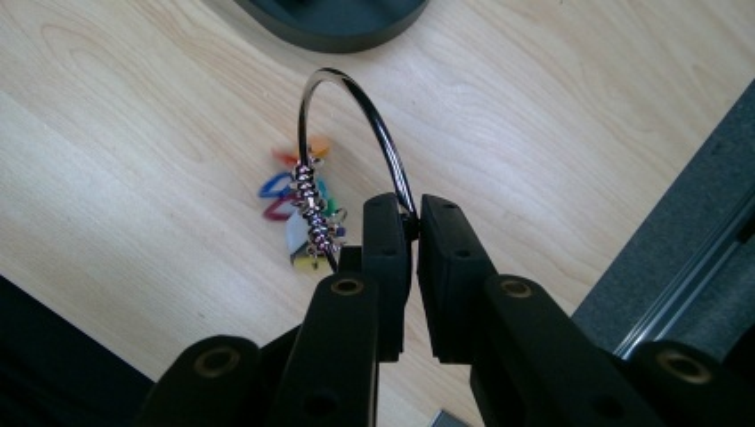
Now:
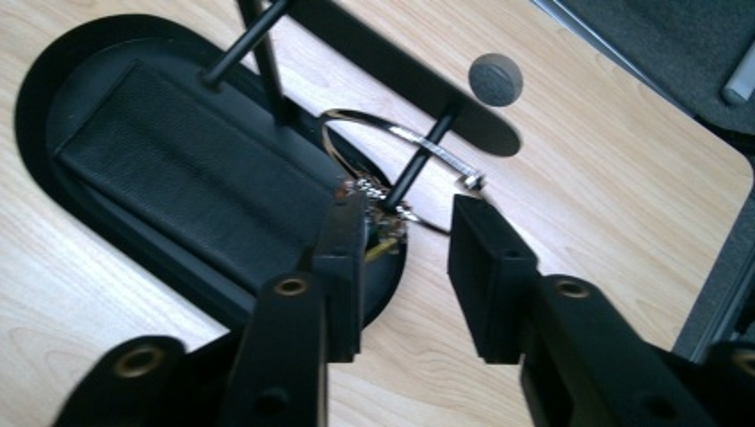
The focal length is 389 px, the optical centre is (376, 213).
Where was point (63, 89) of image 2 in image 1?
out of view
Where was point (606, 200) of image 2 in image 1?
out of view
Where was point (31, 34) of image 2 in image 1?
out of view
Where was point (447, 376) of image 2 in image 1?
[480, 113]
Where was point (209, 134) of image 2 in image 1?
out of view
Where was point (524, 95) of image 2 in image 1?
out of view
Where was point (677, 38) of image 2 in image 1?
out of view
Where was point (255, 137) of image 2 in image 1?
out of view
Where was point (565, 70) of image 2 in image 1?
out of view
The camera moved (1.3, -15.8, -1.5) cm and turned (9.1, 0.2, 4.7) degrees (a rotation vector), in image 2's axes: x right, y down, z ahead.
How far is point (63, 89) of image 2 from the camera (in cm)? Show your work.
In image 1: out of view, so can't triangulate
Depth by eye ≈ 28.8 cm
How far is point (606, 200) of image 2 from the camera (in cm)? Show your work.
In image 1: out of view, so can't triangulate
Depth by eye ≈ 33.3 cm
